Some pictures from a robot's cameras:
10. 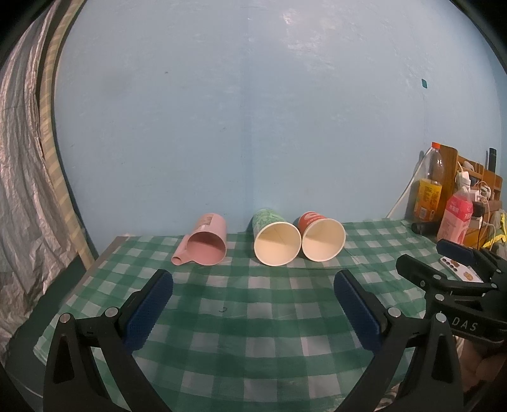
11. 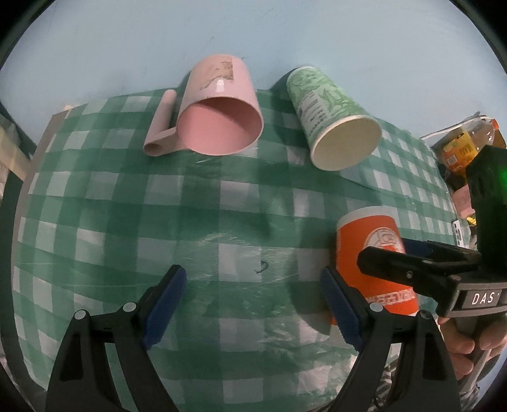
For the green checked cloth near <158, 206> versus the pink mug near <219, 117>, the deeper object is the pink mug.
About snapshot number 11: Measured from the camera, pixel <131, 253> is 13.3 cm away.
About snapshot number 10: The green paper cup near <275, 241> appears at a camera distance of 39.3 cm.
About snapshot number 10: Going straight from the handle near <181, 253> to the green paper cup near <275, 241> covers 18.8 cm.
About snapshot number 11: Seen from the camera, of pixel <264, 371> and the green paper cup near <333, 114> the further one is the green paper cup near <333, 114>.
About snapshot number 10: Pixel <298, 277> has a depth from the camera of 31.1 cm.
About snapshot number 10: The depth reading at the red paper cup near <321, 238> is 37.1 cm.
